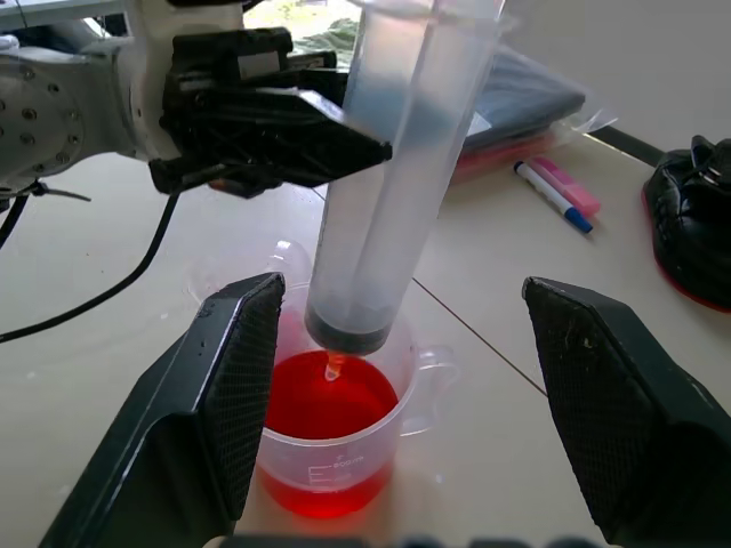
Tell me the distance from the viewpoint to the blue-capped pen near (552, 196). 49.8 cm
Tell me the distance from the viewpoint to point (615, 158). 57.9 cm
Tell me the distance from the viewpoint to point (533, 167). 53.6 cm
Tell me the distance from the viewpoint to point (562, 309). 8.4 cm
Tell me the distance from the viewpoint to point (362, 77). 12.8 cm
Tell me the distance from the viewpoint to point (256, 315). 8.1 cm
